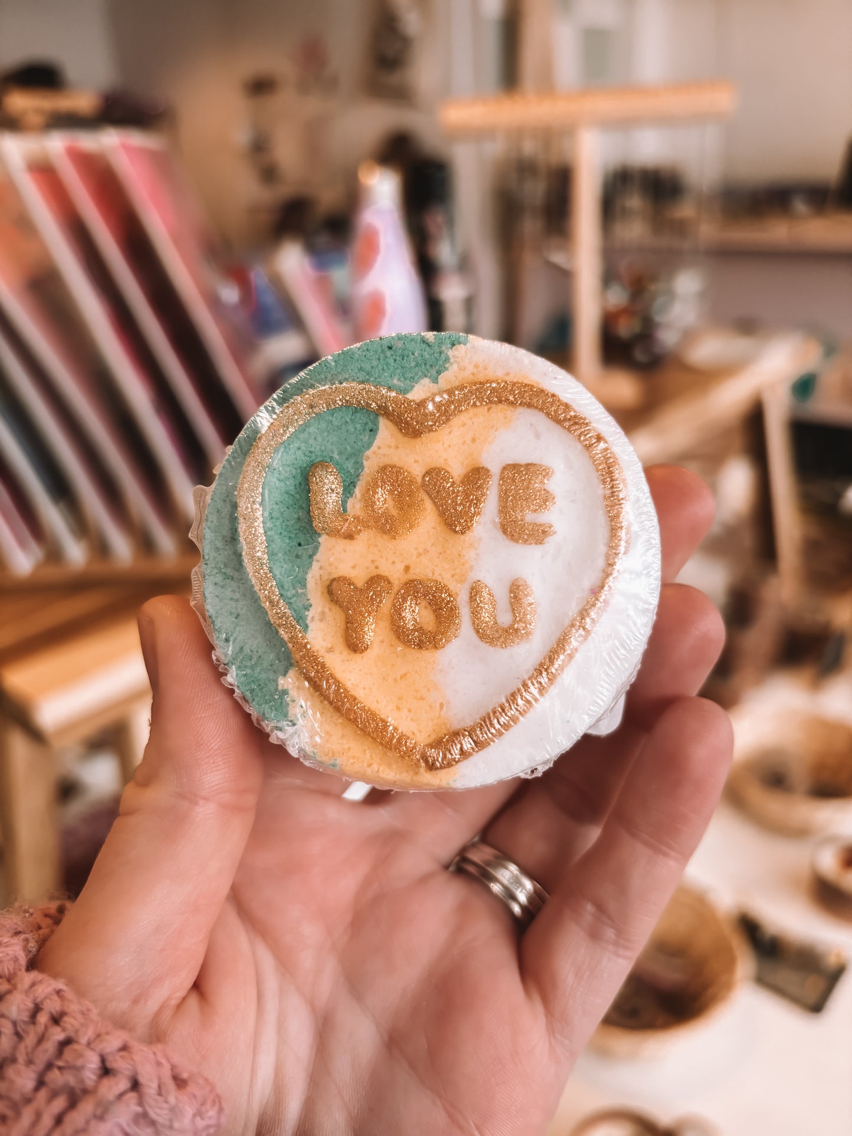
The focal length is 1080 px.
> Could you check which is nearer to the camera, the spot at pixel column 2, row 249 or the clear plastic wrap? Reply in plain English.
Pretty sure it's the clear plastic wrap.
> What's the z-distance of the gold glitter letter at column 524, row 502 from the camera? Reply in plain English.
Maybe 16.4 centimeters.
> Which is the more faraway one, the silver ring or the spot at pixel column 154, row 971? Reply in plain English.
The silver ring, I'd say.
